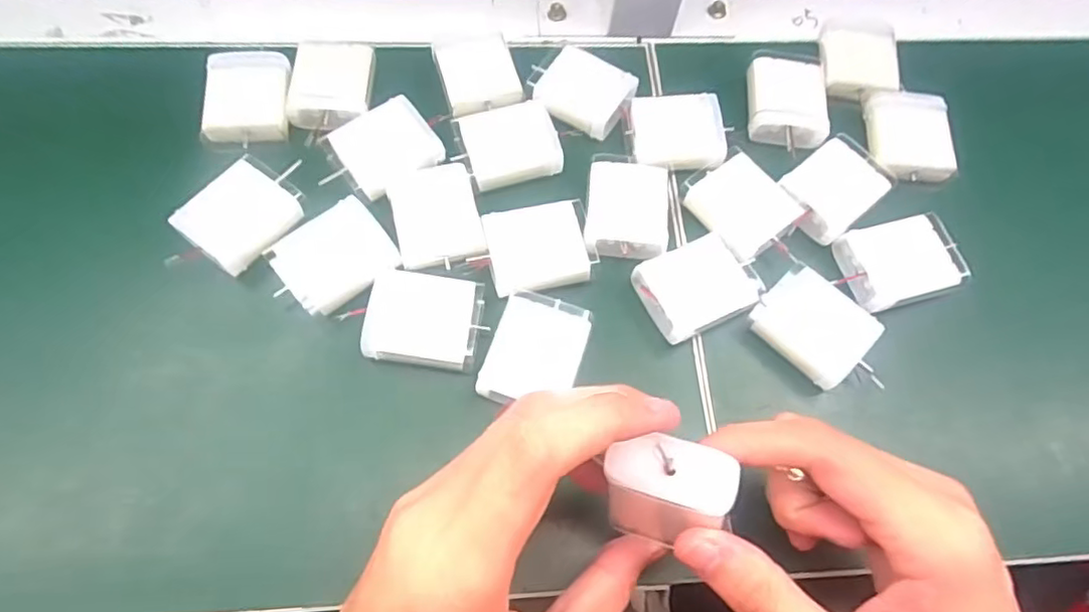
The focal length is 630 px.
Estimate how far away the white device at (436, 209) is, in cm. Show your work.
Opposite edges: (421, 169), (443, 264)
Actual size ≈ 4.9 cm
Size in the image = √((443 - 421)² + (264 - 169)²) = 98 px
Distance from the camera = focal length · actual size / size in the image = 630 · 4.9 / 98 = 31.5 cm
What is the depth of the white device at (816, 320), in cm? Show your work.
Opposite edges: (769, 288), (882, 385)
Actual size ≈ 7.2 cm
Size in the image = √((882 - 769)² + (385 - 288)²) = 149 px
Distance from the camera = focal length · actual size / size in the image = 630 · 7.2 / 149 = 30.4 cm
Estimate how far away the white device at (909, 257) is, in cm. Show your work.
Opposite edges: (844, 278), (955, 243)
Actual size ≈ 5.9 cm
Size in the image = √((955 - 844)² + (278 - 243)²) = 116 px
Distance from the camera = focal length · actual size / size in the image = 630 · 5.9 / 116 = 32.0 cm
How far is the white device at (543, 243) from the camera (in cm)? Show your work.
Opposite edges: (488, 256), (584, 240)
Actual size ≈ 4.7 cm
Size in the image = √((584 - 488)² + (256 - 240)²) = 97 px
Distance from the camera = focal length · actual size / size in the image = 630 · 4.7 / 97 = 30.5 cm
